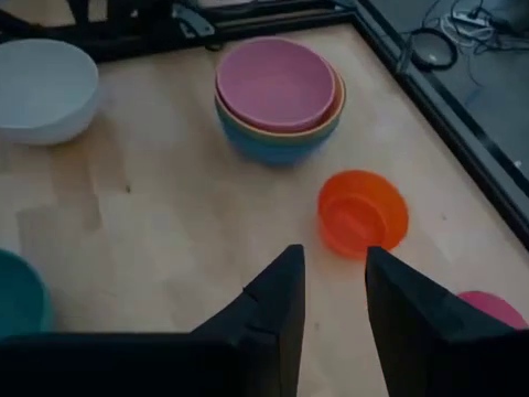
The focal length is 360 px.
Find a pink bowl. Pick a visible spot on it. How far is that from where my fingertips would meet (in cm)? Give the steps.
Where the fingertips would meet: at (330, 260), depth: about 10.9 cm
Pink bowl: at (274, 76), depth: about 47.4 cm
Ahead = object depth - fingertip depth = 47.4 - 10.9 = 36.5 cm
Right of the fingertips: about -3.8 cm
Down from the fingertips: about -18.1 cm
Distance = sqrt(ahead^2 + right^2 + down^2) = sqrt(36.5^2 + (-3.8)^2 + (-18.1)^2) = 40.9 cm
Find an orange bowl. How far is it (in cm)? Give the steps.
Pixel: (363, 210)
Edges: (317, 214), (408, 214)
Size in pixels = 408 - 317 = 91 px
Actual size: about 11.5 cm
Depth = focal length * actual size / size in pixels = 360 * 11.5 / 91 = 45.5 cm
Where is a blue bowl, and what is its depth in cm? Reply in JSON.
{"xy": [269, 153], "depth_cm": 45.4}
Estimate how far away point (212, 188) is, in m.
0.480
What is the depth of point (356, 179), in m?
0.481
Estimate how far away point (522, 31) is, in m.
2.181
